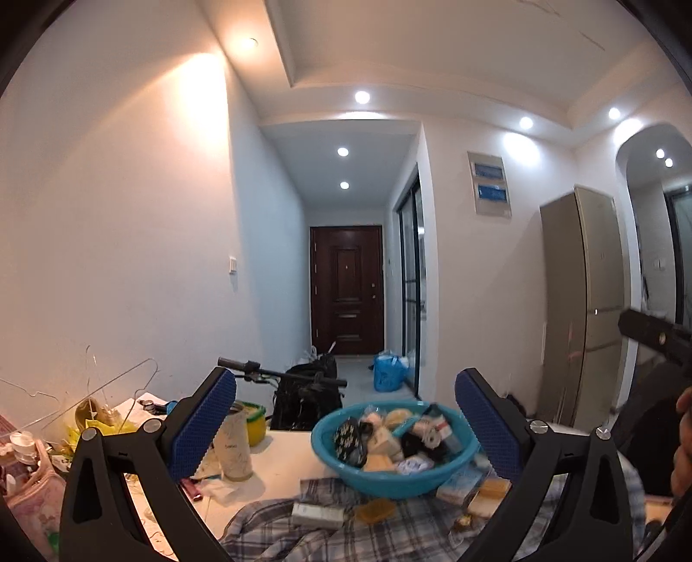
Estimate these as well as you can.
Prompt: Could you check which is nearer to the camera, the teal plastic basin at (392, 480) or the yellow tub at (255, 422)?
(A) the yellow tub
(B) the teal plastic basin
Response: B

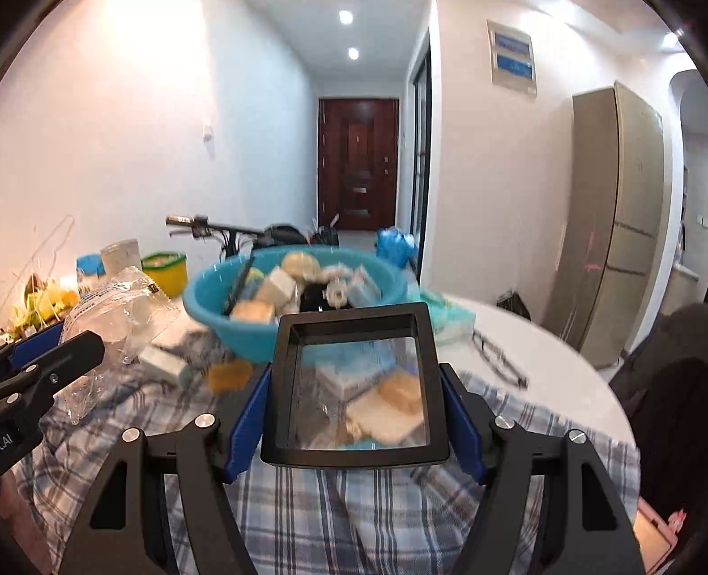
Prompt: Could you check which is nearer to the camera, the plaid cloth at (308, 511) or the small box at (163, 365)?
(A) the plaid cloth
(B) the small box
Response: A

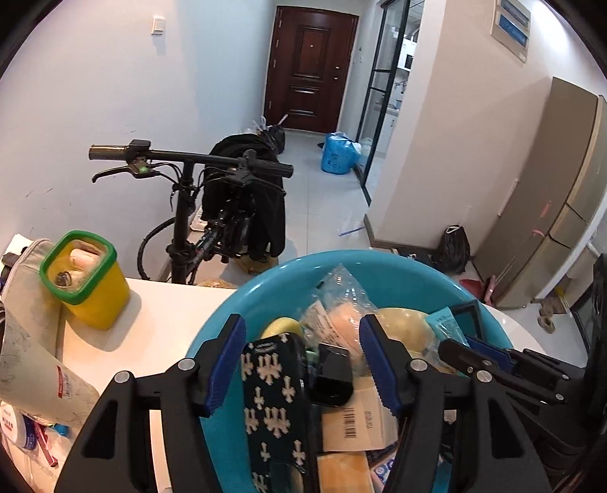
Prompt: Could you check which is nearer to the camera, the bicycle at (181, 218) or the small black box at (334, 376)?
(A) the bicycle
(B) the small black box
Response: B

